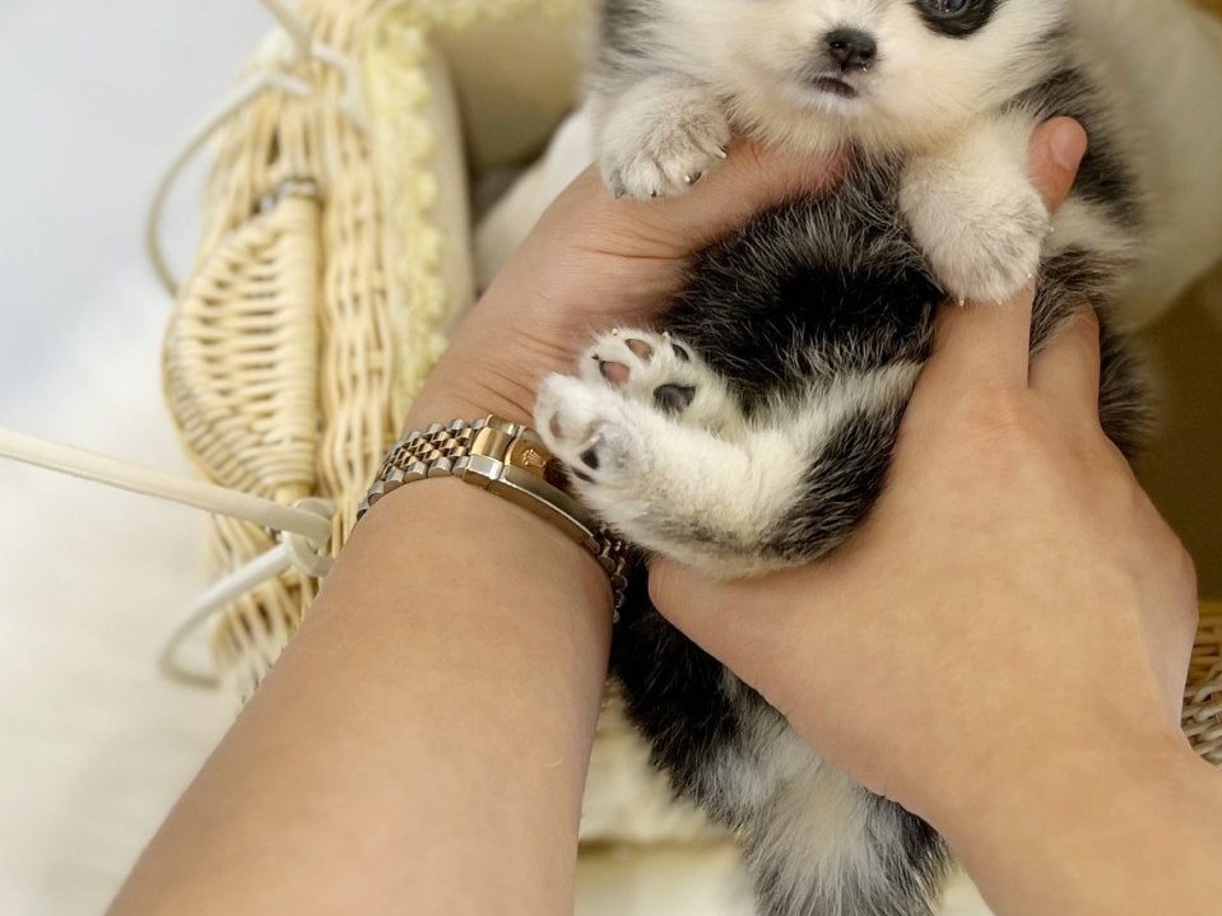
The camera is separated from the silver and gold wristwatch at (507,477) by 21 inches.
